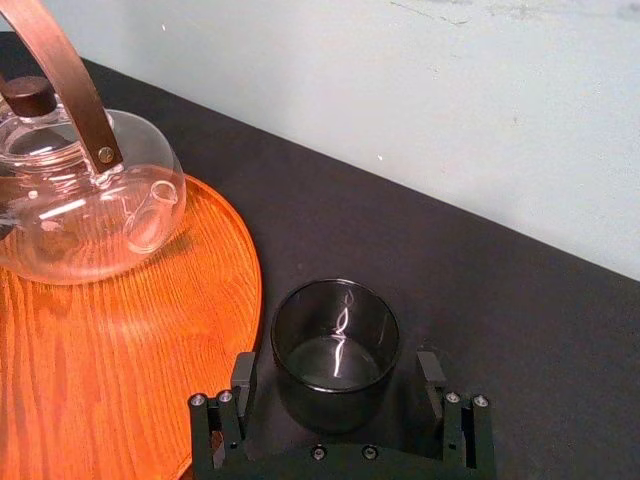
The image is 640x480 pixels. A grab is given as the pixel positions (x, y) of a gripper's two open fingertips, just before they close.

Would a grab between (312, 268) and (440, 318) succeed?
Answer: No

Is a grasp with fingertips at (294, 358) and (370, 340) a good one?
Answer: No

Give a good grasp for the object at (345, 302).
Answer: [[252, 344], [415, 360]]

